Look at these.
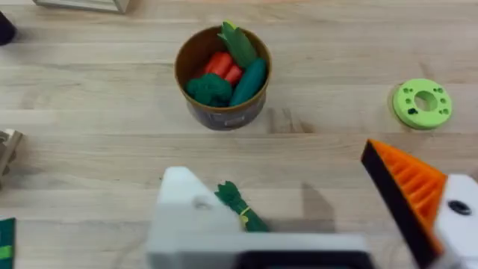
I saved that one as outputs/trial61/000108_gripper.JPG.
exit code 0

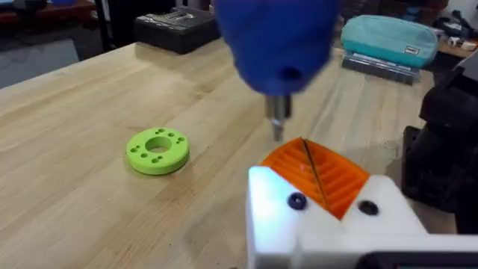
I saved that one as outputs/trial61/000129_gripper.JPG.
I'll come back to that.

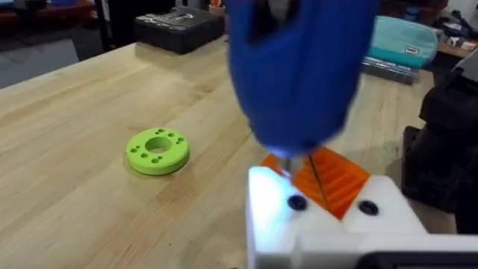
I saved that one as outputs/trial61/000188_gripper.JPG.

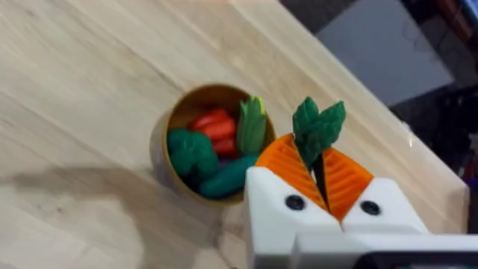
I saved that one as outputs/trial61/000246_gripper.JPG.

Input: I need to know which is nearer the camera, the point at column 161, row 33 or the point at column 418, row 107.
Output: the point at column 161, row 33
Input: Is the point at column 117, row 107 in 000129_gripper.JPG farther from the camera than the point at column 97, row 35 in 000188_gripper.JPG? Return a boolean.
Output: false
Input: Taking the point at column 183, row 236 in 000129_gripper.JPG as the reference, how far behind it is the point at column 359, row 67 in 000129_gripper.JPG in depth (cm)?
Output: 43.4 cm
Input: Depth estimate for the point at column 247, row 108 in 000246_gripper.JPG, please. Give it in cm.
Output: 32.5 cm
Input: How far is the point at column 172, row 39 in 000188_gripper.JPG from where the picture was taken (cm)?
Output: 70.5 cm
